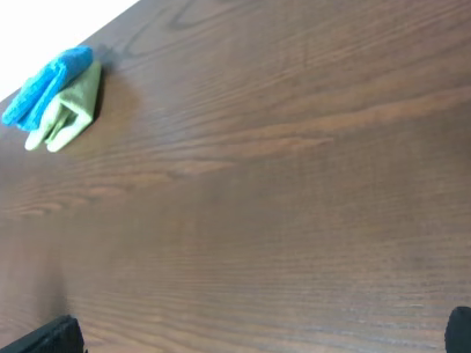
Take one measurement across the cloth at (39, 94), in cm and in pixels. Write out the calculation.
Physical size ≈ 16.4 cm
Edge pixels: (15, 124), (80, 46)
Size in pixels = sqrt((80 - 15)^2 + (124 - 46)^2) = 102 px
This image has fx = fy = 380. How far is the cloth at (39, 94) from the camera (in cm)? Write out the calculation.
Depth = focal length * physical size / size in pixels = 380 * 16.4 / 102 = 61.1 cm
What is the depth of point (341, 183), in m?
0.29
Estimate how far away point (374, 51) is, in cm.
30.7
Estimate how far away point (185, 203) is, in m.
0.40
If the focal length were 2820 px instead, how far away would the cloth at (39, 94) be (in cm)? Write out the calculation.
Depth = focal length * physical size / size in pixels = 2820 * 16.4 / 102 = 453.4 cm
